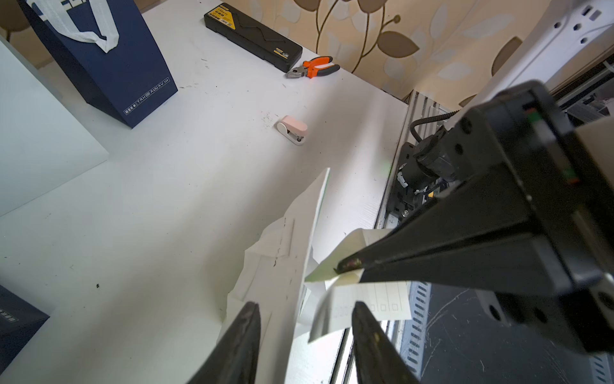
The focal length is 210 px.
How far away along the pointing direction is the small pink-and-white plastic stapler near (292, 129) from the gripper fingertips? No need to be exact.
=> 39 cm
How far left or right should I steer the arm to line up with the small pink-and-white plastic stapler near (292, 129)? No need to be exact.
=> 3 cm to the left
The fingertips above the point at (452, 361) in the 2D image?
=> yes
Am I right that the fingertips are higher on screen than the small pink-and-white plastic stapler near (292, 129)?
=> no
